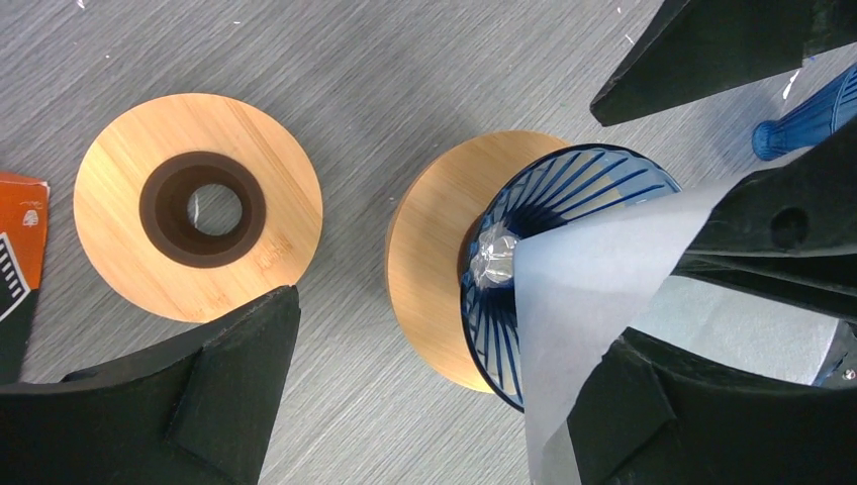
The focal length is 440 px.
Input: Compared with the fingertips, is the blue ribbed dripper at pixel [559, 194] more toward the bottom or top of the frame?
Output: top
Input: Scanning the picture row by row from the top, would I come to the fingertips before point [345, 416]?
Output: yes
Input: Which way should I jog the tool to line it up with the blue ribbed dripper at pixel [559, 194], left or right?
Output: right
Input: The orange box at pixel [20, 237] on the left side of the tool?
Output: yes
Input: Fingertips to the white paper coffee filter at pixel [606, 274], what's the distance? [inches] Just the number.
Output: 2.5
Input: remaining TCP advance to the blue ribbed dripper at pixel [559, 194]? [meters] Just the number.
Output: 0.039
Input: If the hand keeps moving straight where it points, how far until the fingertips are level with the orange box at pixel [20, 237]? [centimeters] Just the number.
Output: 5.6
